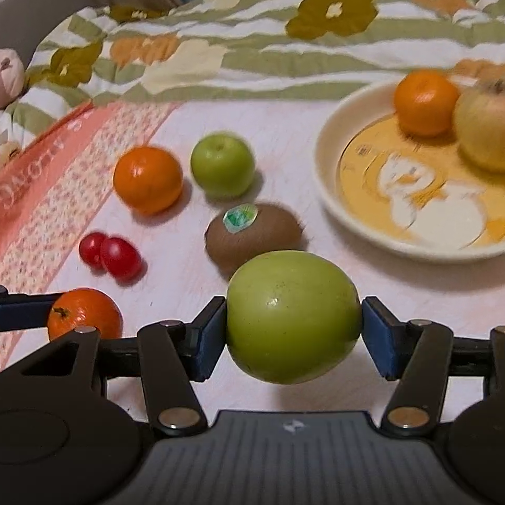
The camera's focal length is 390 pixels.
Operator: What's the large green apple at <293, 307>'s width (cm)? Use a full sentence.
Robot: Measured across, the large green apple at <293, 307> comes to 4.5 centimeters.
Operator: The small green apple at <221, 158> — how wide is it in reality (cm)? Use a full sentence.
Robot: A grasp on the small green apple at <221, 158> requires a jaw opening of about 5.1 centimeters.
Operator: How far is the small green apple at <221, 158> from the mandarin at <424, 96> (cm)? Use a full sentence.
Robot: The distance separating the small green apple at <221, 158> and the mandarin at <424, 96> is roughly 16.7 centimeters.
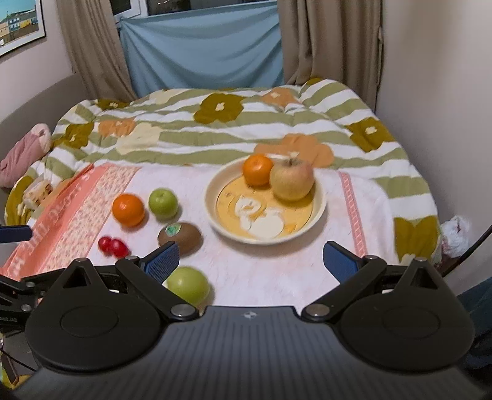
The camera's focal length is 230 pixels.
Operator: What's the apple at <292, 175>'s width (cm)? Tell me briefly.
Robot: Measured across, the apple at <292, 175> comes to 7.1 centimeters.
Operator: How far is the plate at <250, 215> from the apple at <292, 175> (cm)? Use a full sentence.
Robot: The distance separating the plate at <250, 215> and the apple at <292, 175> is roughly 9.3 centimeters.
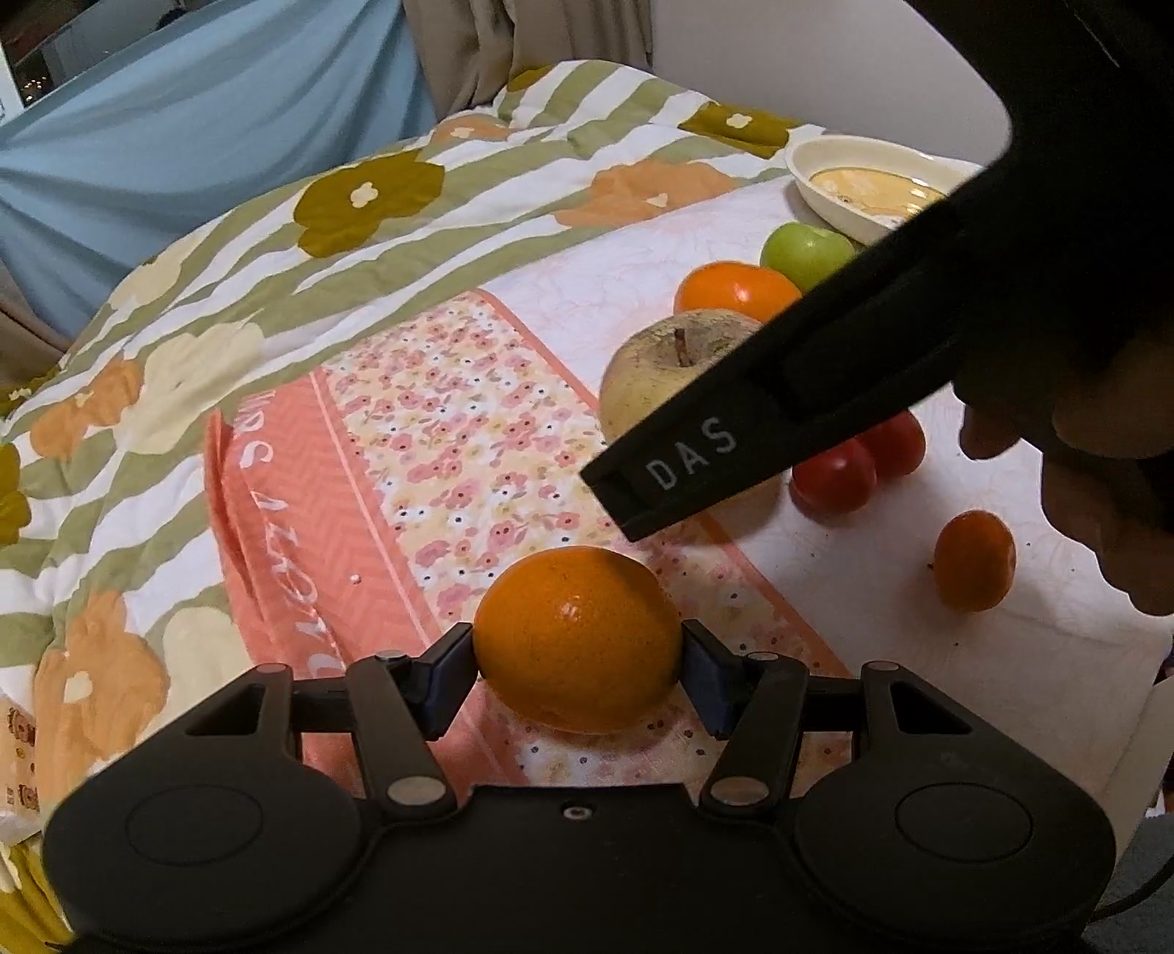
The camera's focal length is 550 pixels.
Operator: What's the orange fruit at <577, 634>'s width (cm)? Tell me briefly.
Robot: Measured across, the orange fruit at <577, 634> comes to 5.2 centimeters.
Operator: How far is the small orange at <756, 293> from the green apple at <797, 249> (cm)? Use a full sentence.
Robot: The distance separating the small orange at <756, 293> and the green apple at <797, 249> is roughly 5.6 centimeters.
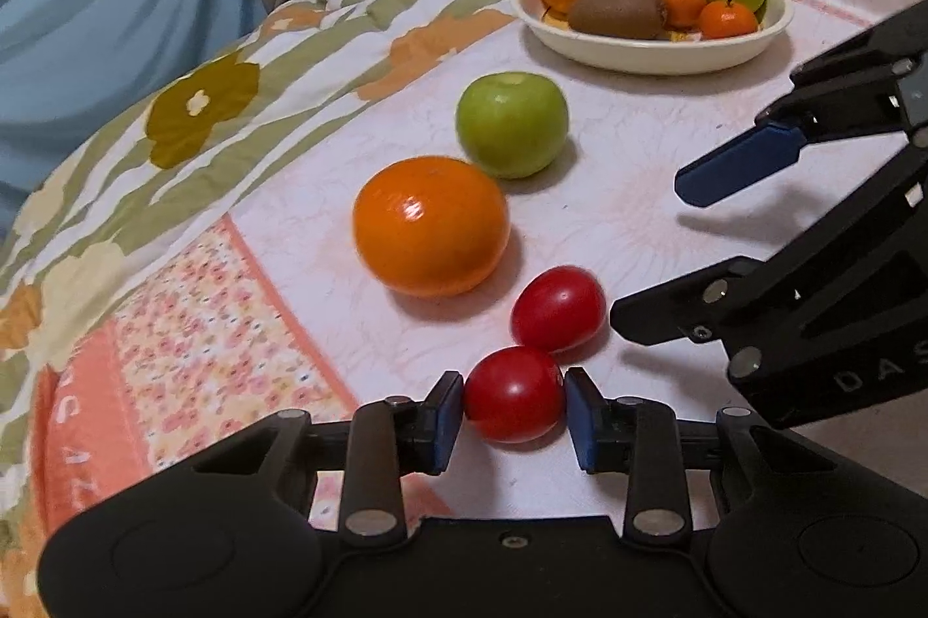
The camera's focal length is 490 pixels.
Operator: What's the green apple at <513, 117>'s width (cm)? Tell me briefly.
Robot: Measured across, the green apple at <513, 117> comes to 5.1 centimeters.
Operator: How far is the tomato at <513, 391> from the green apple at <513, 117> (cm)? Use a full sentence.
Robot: The distance separating the tomato at <513, 391> and the green apple at <513, 117> is roughly 12.0 centimeters.
